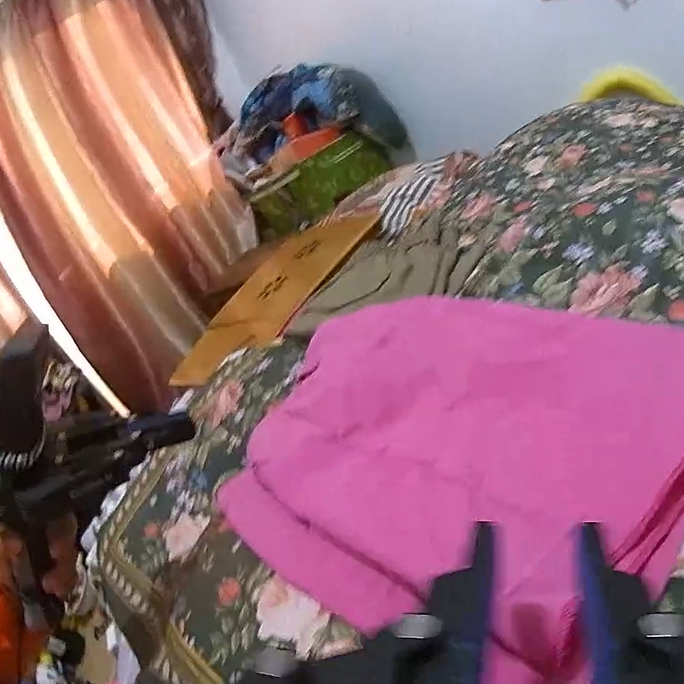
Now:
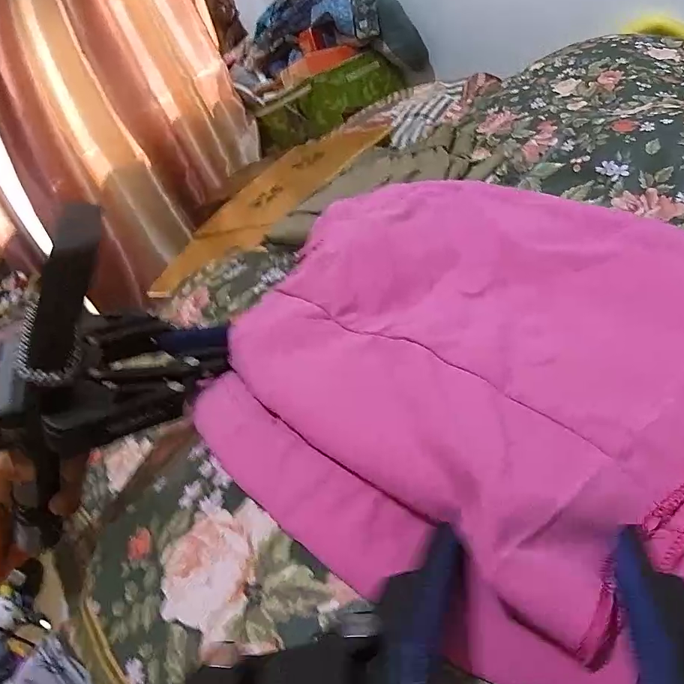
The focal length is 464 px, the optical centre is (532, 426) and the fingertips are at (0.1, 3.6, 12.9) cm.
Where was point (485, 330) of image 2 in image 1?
[463, 438]
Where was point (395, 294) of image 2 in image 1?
[388, 412]
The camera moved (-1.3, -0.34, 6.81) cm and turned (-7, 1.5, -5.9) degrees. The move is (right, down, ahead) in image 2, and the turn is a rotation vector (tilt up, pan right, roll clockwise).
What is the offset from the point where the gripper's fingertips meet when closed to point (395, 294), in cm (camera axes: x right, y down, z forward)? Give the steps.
Same point in image 1: (388, 412)
Lens distortion: too large to triangulate
Estimated depth ≈ 19.3 cm
Right of the camera ≈ -6.0 cm
Down from the camera ≈ -5.8 cm
From the fingertips = (right, down, depth) - fingertips = (-6.0, -5.8, 19.3) - (0.1, 3.6, 12.9) = (-6.1, -9.4, 6.4) cm
Between the fingers? no
